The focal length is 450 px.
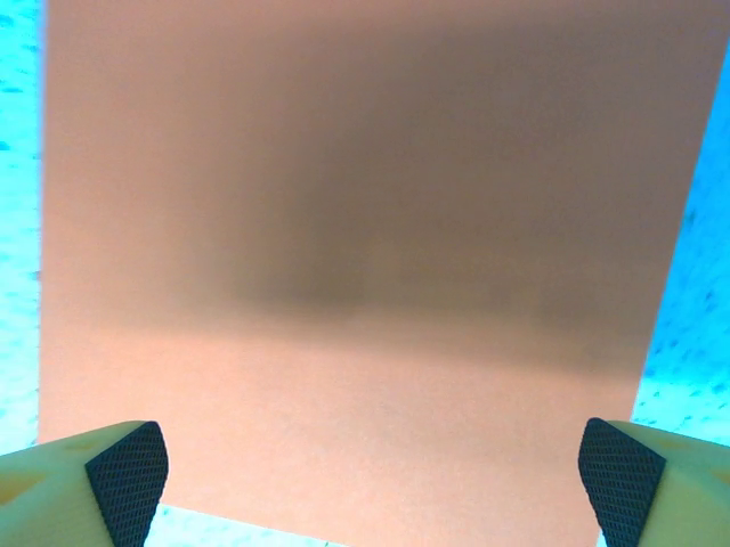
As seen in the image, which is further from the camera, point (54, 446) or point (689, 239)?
point (689, 239)

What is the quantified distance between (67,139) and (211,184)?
49mm

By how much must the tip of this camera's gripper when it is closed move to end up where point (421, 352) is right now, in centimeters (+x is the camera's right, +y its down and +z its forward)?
(1.5, -1.2, 4.0)

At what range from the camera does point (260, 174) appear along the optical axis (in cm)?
13.1

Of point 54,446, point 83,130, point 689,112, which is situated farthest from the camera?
point 83,130

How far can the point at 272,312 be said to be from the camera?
137 mm

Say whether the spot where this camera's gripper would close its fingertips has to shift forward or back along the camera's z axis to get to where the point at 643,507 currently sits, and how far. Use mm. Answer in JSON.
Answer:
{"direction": "back", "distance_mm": 20}

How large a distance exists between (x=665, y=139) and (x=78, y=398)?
0.644ft

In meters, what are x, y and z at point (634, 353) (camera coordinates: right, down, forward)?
(0.076, 0.021, 0.125)

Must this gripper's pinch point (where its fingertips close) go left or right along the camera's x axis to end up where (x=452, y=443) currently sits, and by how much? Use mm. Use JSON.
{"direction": "right", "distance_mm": 25}

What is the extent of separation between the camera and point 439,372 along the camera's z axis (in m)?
0.133

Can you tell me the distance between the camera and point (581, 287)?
124 millimetres

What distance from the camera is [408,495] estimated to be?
0.461 ft

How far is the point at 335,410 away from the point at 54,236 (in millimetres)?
107

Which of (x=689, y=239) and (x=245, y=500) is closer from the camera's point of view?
(x=689, y=239)

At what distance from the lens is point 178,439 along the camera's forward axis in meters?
0.148

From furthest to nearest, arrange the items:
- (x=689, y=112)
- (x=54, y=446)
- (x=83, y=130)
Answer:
(x=83, y=130)
(x=689, y=112)
(x=54, y=446)

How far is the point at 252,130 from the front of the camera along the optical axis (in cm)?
13.0

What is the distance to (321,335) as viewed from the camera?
0.447 ft

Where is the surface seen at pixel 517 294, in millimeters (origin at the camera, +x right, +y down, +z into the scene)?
(43, 5, 127)

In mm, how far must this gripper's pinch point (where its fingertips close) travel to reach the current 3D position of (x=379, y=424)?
47

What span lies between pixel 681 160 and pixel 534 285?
1.95 inches

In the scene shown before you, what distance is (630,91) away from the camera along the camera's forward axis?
4.55 inches

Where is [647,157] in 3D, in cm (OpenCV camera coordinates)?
(7.4, -3.2, 11.7)

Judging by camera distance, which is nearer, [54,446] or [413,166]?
[54,446]

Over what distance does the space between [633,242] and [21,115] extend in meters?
0.186

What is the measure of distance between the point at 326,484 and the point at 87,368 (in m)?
0.089
